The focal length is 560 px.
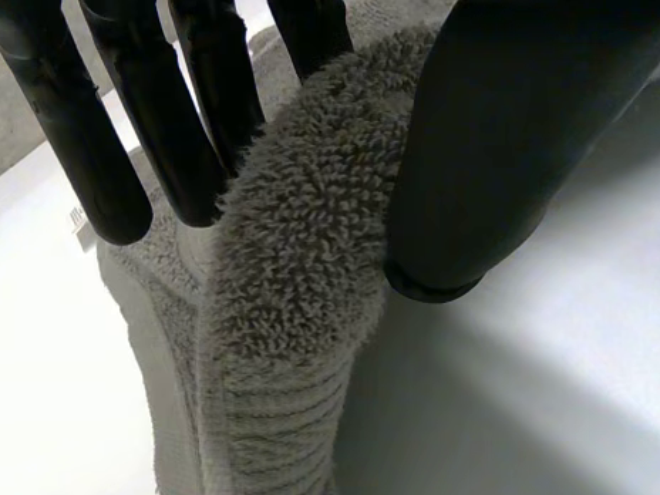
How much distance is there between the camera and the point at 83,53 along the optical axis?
64.8 cm

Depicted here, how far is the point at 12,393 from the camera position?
38.7 cm

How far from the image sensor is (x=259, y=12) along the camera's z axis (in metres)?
0.666

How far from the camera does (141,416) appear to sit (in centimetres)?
34.4

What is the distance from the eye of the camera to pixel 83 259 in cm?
46.5

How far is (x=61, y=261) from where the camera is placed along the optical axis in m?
0.474

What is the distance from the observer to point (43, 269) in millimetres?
475

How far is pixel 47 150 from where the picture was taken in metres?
0.633
